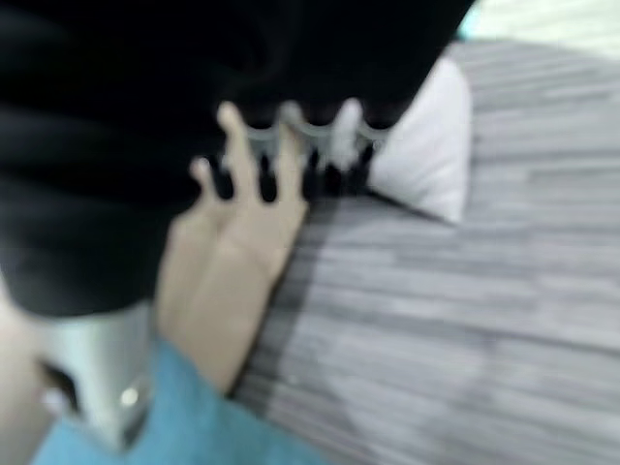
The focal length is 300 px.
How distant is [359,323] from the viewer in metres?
0.519

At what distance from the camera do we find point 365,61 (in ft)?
0.243

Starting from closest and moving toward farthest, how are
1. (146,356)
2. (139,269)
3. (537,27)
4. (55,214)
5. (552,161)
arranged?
(55,214), (139,269), (146,356), (552,161), (537,27)

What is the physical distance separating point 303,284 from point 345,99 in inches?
21.21

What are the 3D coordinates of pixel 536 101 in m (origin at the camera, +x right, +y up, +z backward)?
(0.550, 0.334, -0.698)

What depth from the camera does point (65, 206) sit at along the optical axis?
0.064 meters

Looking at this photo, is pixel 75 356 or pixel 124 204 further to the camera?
pixel 75 356

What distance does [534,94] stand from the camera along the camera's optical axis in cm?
71.4

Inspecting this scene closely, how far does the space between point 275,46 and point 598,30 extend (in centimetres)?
121.7

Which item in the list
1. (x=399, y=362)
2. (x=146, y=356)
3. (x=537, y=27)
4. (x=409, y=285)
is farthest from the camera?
(x=537, y=27)

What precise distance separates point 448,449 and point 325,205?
50.6cm

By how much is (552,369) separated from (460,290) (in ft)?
0.489

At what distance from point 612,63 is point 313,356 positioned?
3.138 ft

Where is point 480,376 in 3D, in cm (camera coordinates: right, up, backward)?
(24.7, -17.3, -41.1)

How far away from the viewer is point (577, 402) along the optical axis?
1.170 ft

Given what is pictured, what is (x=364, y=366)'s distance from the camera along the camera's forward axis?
472mm

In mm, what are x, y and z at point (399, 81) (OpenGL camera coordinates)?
(28, 45, -83)

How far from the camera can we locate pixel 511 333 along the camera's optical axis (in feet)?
1.406

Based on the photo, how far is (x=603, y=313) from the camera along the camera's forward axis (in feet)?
1.324

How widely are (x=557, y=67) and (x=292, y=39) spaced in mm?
1028

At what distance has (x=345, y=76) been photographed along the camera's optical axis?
7.8 centimetres

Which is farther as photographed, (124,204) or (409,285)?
(409,285)

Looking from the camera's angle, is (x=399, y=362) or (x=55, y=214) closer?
(x=55, y=214)
